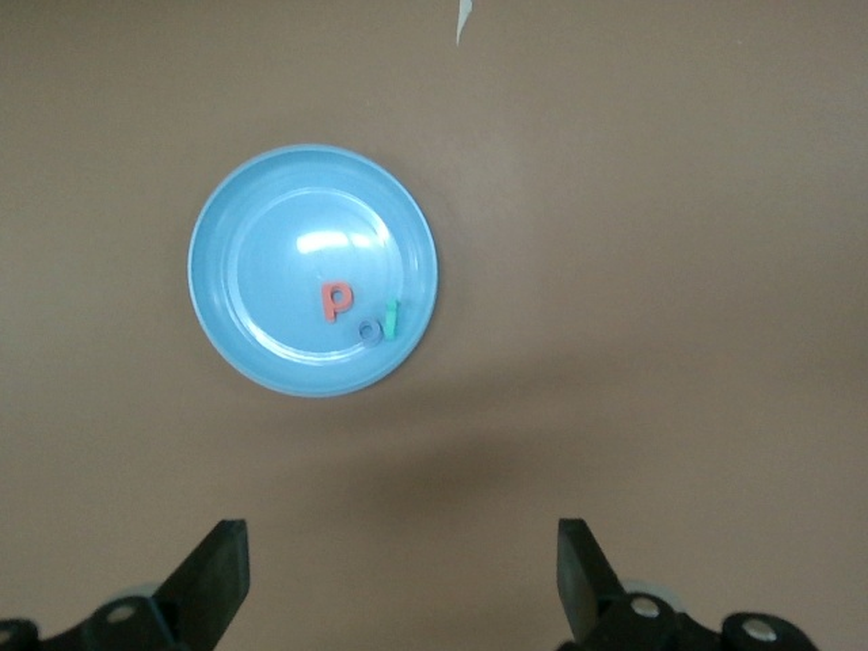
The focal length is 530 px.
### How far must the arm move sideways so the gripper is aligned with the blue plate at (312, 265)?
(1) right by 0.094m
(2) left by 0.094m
2

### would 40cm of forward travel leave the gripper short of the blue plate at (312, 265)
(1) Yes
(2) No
2

